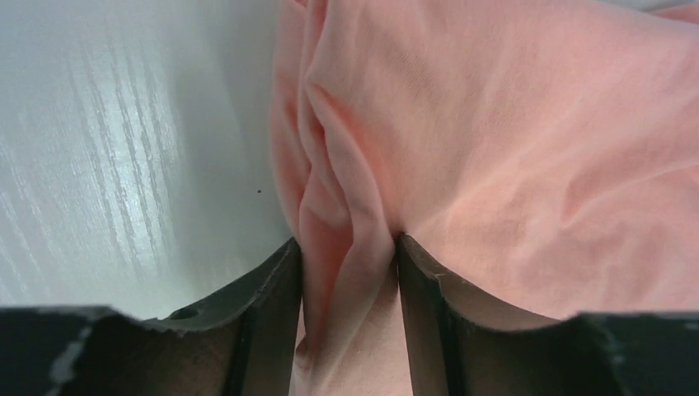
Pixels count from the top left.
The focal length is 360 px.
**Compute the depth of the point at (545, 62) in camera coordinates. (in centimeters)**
13 centimeters

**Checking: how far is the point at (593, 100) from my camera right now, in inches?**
6 inches

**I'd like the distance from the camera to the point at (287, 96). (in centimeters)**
12 centimeters

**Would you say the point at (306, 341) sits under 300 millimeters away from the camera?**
Yes

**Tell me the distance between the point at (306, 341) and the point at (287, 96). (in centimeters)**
9 centimeters

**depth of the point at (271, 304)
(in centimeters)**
9 centimeters

